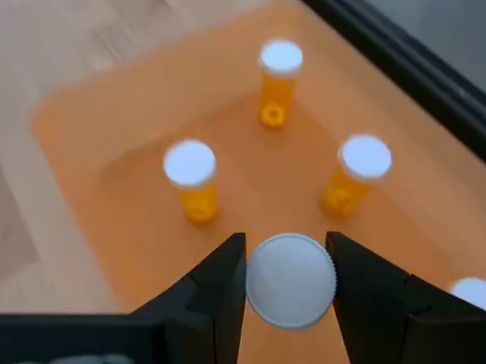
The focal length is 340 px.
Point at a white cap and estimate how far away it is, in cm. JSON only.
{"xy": [290, 279], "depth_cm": 9.0}
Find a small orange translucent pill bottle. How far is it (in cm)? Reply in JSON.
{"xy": [189, 160], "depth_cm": 16.9}
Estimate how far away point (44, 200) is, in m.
0.224
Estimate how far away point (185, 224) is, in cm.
21.9
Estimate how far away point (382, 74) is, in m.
0.285
